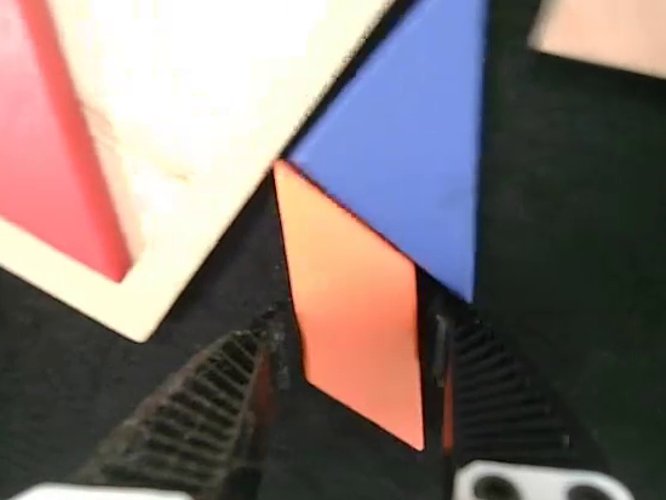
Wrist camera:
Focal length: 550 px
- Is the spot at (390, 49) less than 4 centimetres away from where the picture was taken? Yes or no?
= No.
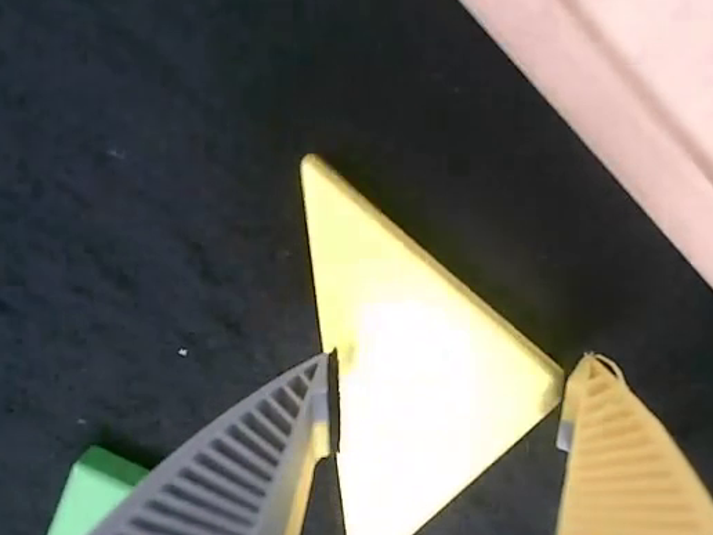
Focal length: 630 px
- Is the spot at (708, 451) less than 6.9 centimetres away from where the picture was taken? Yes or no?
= No.
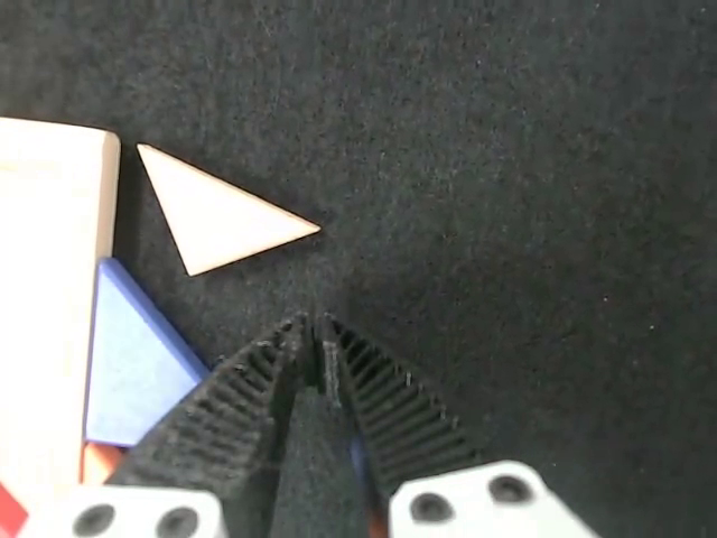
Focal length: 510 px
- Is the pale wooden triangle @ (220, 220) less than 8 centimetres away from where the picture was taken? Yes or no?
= No.
